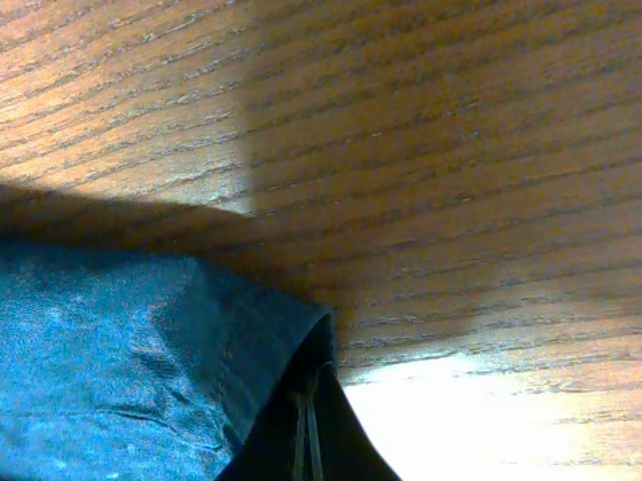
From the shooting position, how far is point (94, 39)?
0.236ft

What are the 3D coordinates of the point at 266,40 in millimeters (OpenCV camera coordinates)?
(-9, -31, 68)

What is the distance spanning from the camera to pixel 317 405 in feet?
0.250

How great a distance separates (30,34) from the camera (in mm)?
73

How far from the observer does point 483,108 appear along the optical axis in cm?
6.7

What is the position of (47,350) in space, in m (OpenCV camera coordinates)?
(-0.064, 0.026, 0.099)

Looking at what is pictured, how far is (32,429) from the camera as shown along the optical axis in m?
0.119

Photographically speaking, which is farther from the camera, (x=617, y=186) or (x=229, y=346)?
(x=229, y=346)

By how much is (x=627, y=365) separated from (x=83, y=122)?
0.110m

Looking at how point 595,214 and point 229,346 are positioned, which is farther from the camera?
point 229,346

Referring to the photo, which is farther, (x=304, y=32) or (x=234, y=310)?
(x=234, y=310)

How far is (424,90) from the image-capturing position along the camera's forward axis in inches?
2.64

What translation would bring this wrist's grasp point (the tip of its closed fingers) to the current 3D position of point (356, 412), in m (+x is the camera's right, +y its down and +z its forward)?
(0.012, 0.004, 0.003)

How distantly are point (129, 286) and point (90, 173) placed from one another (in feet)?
0.078

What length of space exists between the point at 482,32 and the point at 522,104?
1.2cm

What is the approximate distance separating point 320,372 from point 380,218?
0.033m

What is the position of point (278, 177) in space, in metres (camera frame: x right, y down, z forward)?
(-0.008, -0.011, 0.077)

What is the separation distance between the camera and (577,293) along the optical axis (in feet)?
0.253

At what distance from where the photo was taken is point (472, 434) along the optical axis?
9.5cm

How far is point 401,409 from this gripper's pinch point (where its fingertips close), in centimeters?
2.2

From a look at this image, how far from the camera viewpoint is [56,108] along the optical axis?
79 millimetres

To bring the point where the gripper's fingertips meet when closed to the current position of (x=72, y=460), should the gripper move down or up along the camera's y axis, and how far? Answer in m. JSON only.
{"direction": "down", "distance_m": 0.030}

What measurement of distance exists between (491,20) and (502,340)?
0.056 meters

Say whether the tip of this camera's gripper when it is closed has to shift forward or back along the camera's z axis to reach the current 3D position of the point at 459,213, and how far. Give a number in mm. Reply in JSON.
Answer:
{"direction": "back", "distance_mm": 20}
